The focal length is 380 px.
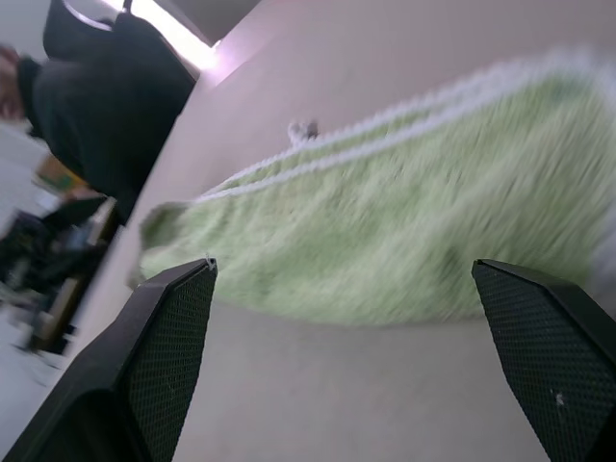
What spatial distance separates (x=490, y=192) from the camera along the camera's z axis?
0.101 m

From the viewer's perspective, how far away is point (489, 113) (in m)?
0.116

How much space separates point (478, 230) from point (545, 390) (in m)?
0.041

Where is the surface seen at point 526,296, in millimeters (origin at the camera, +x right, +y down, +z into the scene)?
(45, 13, 76)

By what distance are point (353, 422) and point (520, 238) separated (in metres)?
0.088

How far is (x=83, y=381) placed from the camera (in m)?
0.057

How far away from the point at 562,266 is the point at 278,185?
137 mm

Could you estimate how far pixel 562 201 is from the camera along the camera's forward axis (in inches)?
3.50

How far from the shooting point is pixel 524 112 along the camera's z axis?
10.6cm

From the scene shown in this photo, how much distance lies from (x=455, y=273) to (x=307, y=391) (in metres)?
0.087

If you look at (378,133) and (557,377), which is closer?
(557,377)

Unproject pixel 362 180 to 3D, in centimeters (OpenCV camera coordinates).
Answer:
(2.4, -2.0, 15.3)

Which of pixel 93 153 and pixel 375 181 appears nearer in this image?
pixel 375 181

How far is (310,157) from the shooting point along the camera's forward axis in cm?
18.4

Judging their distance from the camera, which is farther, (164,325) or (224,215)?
(224,215)

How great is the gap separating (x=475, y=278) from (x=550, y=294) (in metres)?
0.022

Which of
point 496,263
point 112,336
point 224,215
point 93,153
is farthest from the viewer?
point 93,153

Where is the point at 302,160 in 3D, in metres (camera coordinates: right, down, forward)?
(0.000, -0.035, 0.189)

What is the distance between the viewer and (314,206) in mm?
172

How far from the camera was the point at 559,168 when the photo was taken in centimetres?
9.2

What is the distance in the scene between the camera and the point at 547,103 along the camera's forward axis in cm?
10.1

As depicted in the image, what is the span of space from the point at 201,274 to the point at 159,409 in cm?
3.3

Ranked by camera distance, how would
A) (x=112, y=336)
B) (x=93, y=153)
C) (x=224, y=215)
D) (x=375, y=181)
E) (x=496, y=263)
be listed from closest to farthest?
(x=112, y=336) → (x=496, y=263) → (x=375, y=181) → (x=224, y=215) → (x=93, y=153)
